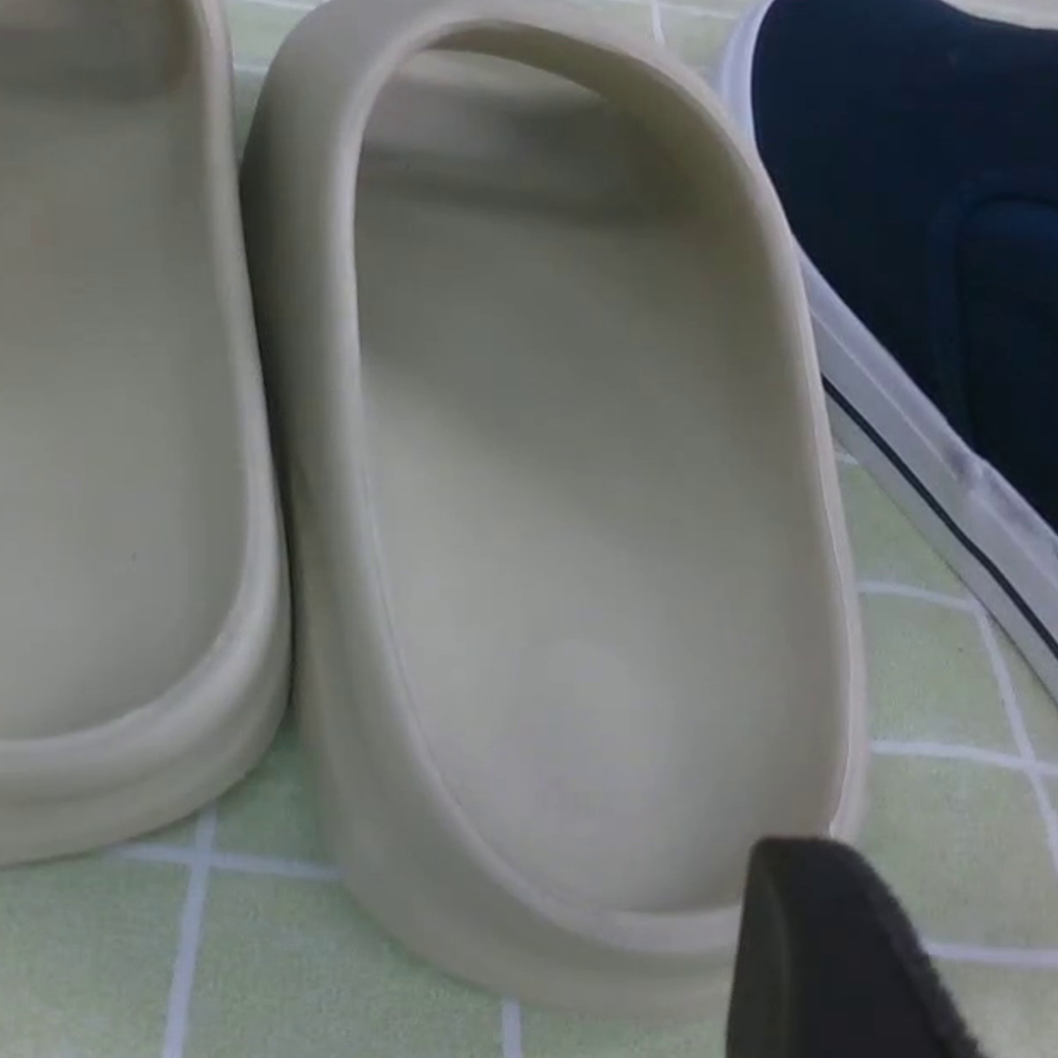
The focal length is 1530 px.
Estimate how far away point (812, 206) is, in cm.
33.9
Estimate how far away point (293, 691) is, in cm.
25.3
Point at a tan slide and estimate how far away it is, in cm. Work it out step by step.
Position in the image: (577, 684)
Opposite edges: (291, 526), (833, 469)
Apparent size = √((833 - 291)² + (526 - 469)²) = 545 px
True size ≈ 9.5 cm
Depth = focal length × true size / apparent size = 1530 × 9.5 / 545 = 26.7 cm
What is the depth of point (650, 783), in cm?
24.2
